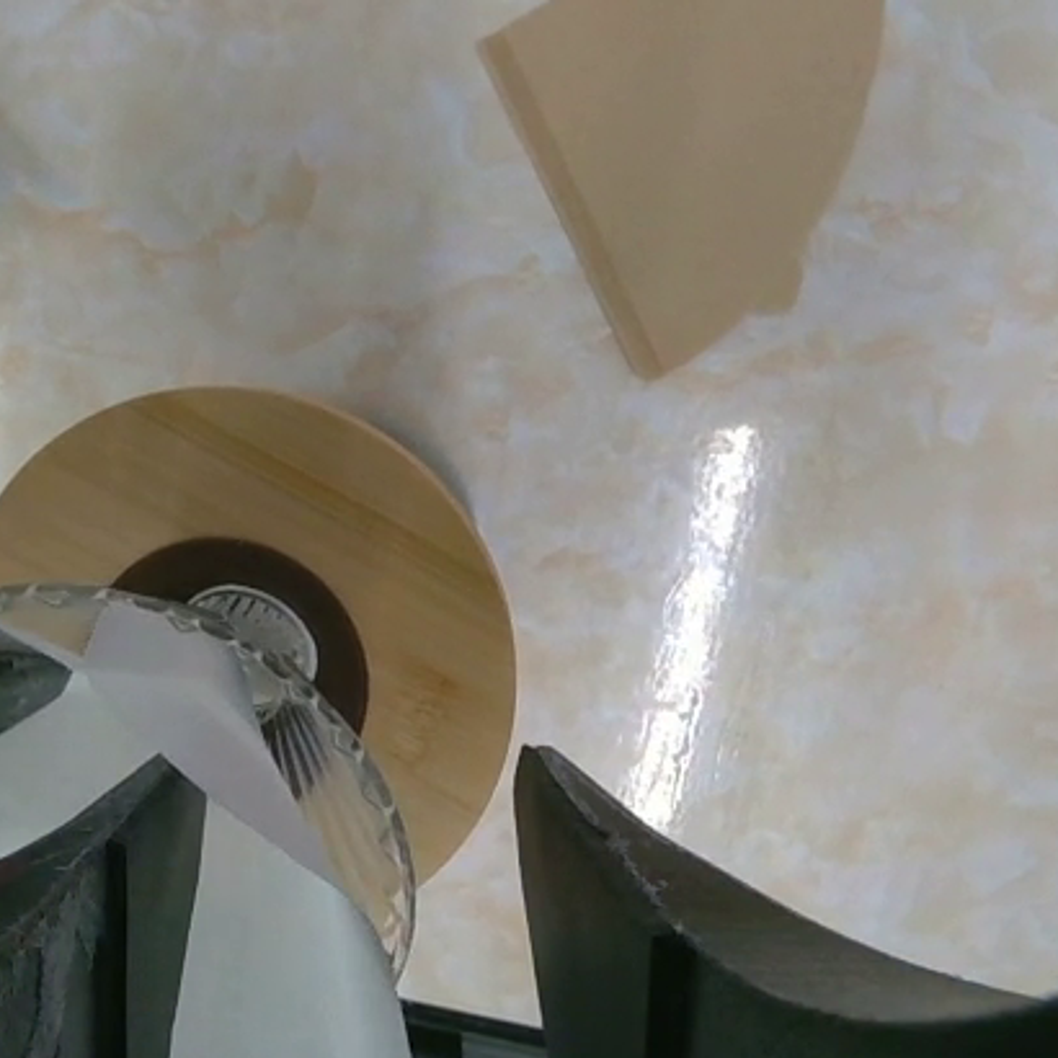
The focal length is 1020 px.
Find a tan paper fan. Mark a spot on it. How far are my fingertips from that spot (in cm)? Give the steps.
Where the fingertips would meet: at (358, 765), depth ~ 14.9 cm
Tan paper fan: at (695, 156), depth ~ 30.4 cm
Forward = object depth - fingertip depth = 30.4 - 14.9 = 15.5 cm
Right of the fingertips ~ 9.8 cm
Down from the fingertips ~ -16.3 cm
Straight-line distance = sqrt(forward**2 + right**2 + down**2) = sqrt(15.5**2 + 9.8**2 + (-16.3)**2) = 24.5 cm
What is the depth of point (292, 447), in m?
0.198
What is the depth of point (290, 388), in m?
0.336
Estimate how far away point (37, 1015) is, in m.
0.075
